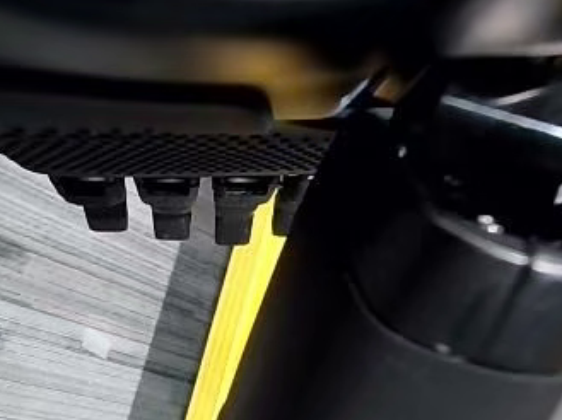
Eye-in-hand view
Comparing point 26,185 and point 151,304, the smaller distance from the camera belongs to point 26,185.
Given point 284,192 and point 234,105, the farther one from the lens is point 284,192.
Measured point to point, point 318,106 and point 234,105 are 10 mm apart.
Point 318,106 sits 68 mm from the camera.
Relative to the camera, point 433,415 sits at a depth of 64 mm.
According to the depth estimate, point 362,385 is 62 mm from the camera.
